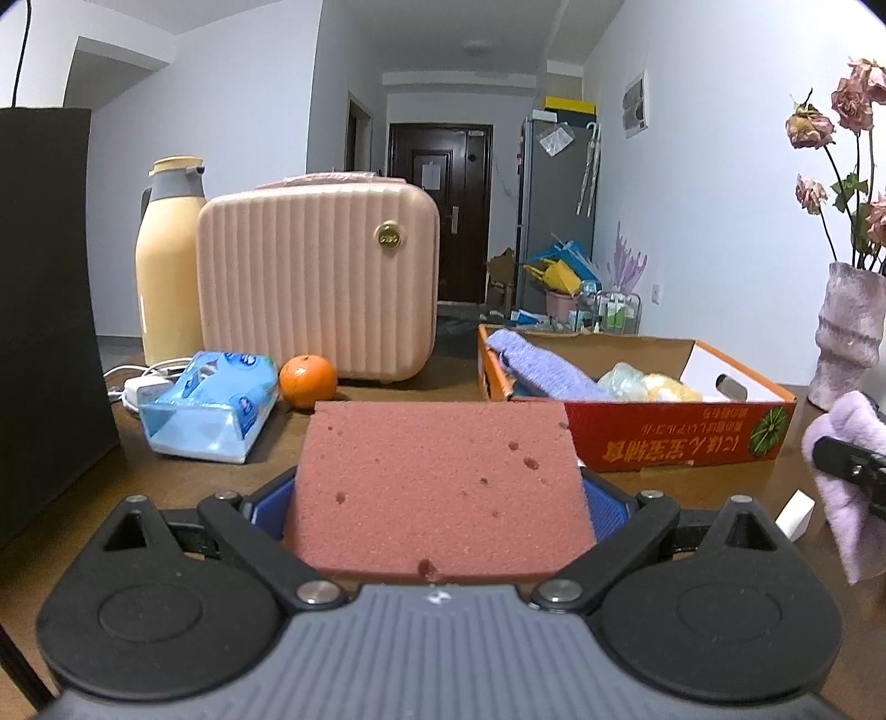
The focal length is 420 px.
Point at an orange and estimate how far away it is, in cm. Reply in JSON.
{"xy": [308, 380], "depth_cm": 41.7}
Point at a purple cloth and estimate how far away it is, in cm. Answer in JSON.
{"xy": [543, 369], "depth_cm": 37.1}
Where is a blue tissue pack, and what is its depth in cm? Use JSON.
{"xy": [214, 410], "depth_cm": 30.8}
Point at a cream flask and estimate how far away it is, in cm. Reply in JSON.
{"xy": [169, 261], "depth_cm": 47.0}
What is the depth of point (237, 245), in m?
0.442
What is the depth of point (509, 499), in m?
0.124
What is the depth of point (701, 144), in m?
1.215
